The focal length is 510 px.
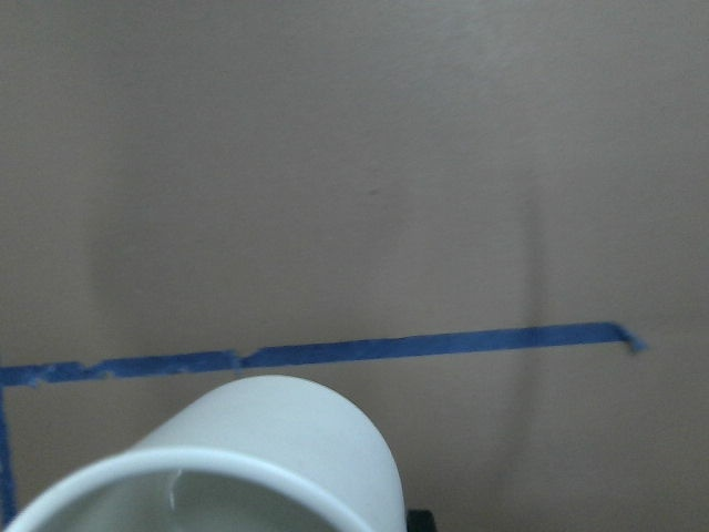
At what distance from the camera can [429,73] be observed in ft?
0.81

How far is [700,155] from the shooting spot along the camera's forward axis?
24.3 cm

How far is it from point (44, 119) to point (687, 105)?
31.3 centimetres

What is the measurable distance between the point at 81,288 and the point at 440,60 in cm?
21.1

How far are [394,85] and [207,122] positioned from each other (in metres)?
0.09

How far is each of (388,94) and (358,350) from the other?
12.6cm

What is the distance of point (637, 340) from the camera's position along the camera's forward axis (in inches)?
9.80

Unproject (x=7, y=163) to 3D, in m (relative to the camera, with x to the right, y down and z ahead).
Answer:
(-0.175, -0.051, 0.256)

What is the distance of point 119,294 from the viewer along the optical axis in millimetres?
258

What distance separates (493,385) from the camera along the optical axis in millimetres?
253

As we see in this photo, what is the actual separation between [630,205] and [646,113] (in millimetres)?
44

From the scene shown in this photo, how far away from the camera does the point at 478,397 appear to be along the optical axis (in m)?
0.25

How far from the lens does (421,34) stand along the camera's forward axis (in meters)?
0.24

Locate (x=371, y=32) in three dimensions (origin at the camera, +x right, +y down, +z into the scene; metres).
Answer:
(0.008, -0.111, 0.246)

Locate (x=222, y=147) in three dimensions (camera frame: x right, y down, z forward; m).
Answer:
(-0.065, -0.057, 0.252)

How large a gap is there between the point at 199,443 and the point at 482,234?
177 millimetres

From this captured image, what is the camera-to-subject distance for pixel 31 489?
0.871 ft

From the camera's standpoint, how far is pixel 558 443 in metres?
0.25
